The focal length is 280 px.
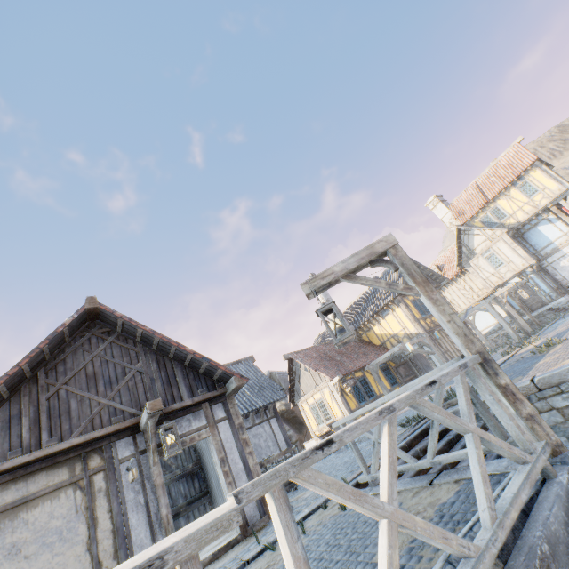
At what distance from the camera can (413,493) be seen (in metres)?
3.79

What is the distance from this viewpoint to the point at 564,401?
6.19 meters

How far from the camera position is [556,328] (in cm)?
1377

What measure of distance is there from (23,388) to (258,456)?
9.26 metres

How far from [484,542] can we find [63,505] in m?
6.80

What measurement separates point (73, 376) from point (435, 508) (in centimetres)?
710

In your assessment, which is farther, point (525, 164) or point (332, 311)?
point (525, 164)

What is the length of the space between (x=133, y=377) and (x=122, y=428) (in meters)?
1.13

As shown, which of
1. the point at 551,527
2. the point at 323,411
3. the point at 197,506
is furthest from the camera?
the point at 323,411

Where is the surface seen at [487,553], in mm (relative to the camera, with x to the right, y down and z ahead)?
(1280, 1694, 1792)

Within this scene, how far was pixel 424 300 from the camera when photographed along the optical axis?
12.2 feet

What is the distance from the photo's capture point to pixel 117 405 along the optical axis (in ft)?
20.7

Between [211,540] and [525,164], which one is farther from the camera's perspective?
[525,164]

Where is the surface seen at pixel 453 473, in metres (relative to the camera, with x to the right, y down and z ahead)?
(2.20, 2.45, 3.70)

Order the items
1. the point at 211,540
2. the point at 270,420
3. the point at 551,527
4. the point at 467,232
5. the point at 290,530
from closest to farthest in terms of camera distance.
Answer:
the point at 211,540, the point at 290,530, the point at 551,527, the point at 270,420, the point at 467,232

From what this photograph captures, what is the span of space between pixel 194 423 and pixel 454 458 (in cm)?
567

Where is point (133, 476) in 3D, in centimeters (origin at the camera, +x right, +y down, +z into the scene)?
(-272, 346, 514)

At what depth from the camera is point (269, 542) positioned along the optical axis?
4.74 metres

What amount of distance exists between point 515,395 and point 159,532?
21.8 feet

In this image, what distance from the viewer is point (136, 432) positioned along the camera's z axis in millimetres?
6371

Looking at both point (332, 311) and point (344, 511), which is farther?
point (344, 511)

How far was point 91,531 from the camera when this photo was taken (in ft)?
17.0

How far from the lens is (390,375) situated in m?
19.1
